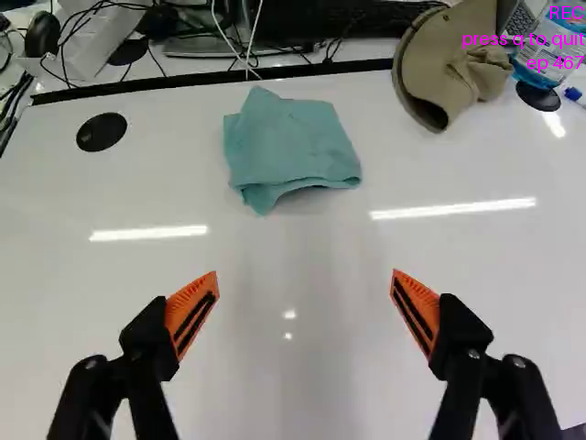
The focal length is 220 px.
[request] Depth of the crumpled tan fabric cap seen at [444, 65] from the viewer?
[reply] 40.9 cm.
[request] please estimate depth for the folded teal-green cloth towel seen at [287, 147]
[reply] 31.4 cm.
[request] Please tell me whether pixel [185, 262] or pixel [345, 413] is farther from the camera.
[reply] Pixel [185, 262].
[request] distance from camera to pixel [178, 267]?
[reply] 29.2 cm.
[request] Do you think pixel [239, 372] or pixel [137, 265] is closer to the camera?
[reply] Pixel [239, 372].
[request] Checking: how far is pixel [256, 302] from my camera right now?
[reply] 27.6 cm.
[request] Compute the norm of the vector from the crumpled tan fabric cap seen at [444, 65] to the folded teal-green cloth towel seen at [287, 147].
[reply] 36.4 cm.
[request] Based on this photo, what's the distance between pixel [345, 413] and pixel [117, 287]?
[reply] 31.8 cm.
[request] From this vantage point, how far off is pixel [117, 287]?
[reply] 28.2 cm.
